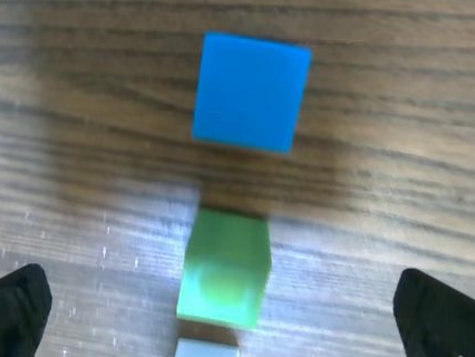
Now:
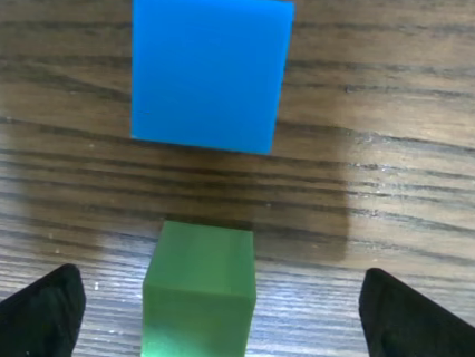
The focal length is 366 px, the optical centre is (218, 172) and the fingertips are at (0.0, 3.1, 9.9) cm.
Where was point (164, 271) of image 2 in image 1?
[201, 250]
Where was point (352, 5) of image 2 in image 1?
[353, 50]
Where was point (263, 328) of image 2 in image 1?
[271, 305]
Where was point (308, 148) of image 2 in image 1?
[316, 156]
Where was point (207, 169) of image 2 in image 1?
[236, 168]
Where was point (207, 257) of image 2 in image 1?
[234, 241]
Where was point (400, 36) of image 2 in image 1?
[388, 75]
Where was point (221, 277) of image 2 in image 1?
[244, 257]
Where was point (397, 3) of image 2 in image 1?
[386, 51]
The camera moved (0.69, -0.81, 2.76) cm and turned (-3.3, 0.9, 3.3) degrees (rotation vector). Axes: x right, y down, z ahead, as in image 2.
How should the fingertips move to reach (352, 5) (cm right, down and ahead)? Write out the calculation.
Match in image 1: (353, 50)
Lens distortion: small, but the point shifts too little to triangulate reliably
Estimated depth ≈ 8.1 cm
Right of the camera = (x - centre x) × depth / focal length = (352 - 218) × 8.1 / 366 = 3.0 cm
Down from the camera = (y - centre y) × depth / focal length = (5 - 172) × 8.1 / 366 = -3.7 cm
From the fingertips = (right, down, depth) - fingertips = (3.0, -3.7, 8.1) - (0.0, 3.1, 9.9) = (3.0, -6.8, -1.8) cm
Is that point where the fingertips would close? no
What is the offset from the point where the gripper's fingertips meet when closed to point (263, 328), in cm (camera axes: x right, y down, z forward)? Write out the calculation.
Match in image 1: (271, 305)
Lens distortion: small
Corrected for the turn = (271, 305) rotated by (3.3, -0.9, -3.3) degrees = (271, 278)
Disparity in y = 278 - 328 = -50 px
Pixels from centre = 278 - 172 = 106 px
Depth = (focal length × move down - pixels from centre × move ahead) / disparity = (366 × (-0.81) - 106 × 2.76) / (-50) = (-296.46 - 292.56) / (-50) = -589.02 / (-50) = 11.8 cm
Right of the camera = (x - centre x) × depth / focal length = (263 - 218) × 11.8 / 366 = 1.5 cm
Down from the camera = (y - centre y) × depth / focal length = (328 - 172) × 11.8 / 366 = 5.0 cm
From the fingertips = (right, down, depth) - fingertips = (1.5, 5.0, 11.8) - (0.0, 3.1, 9.9) = (1.5, 1.9, 1.9) cm
Is that point where the fingertips would close? no
